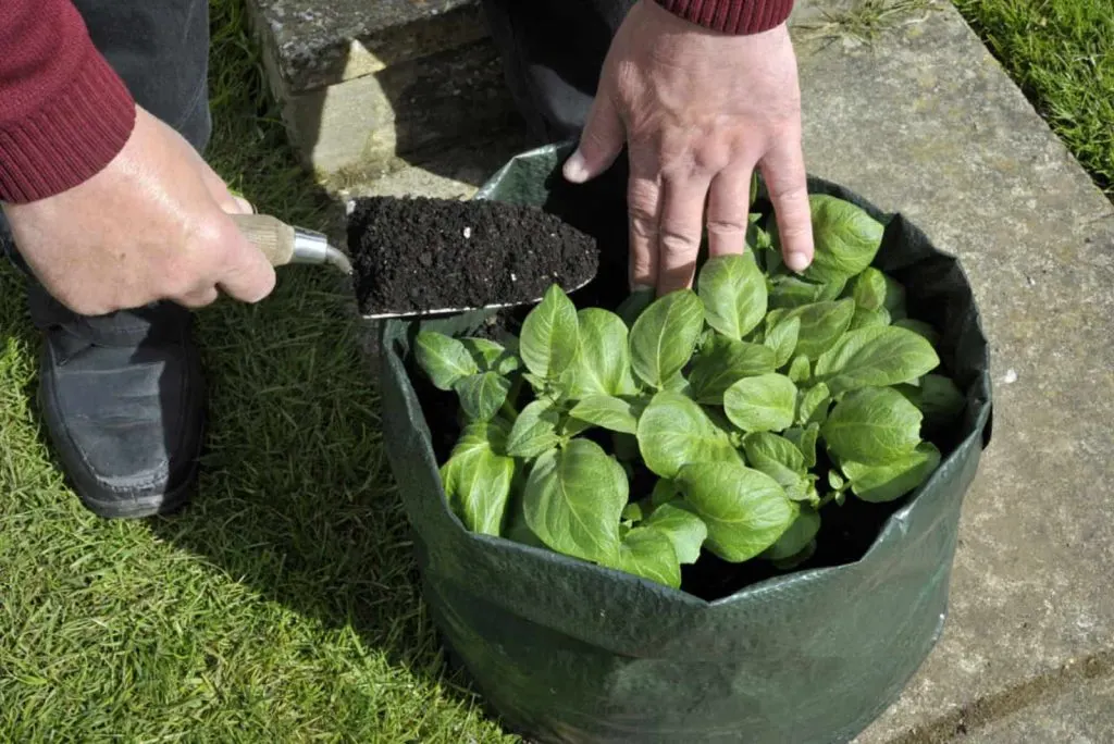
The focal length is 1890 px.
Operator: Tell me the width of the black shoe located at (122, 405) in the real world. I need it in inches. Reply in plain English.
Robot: 4.2 inches or so.
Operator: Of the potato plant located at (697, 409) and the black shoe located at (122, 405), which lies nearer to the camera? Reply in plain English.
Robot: The potato plant is closest.
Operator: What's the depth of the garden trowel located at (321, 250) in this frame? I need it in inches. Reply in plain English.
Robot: 42.0 inches from the camera.
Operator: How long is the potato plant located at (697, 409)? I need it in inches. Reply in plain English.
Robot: I'd guess 10.2 inches.
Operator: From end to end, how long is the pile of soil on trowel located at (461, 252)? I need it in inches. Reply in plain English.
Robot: About 5.4 inches.
